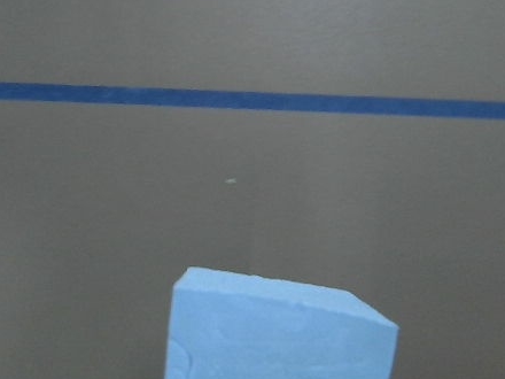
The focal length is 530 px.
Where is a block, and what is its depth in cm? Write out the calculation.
Position in the image: (253, 339)
Endpoints: (169, 334), (393, 352)
Span in pixels = sqrt((393 - 169)**2 + (352 - 334)**2) = 225 px
Physical span ~ 6.3 cm
Distance = focal length * physical span / span in pixels = 530 * 6.3 / 225 = 14.8 cm
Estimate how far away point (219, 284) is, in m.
0.154
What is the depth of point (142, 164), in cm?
29.1
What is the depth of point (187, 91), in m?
0.299
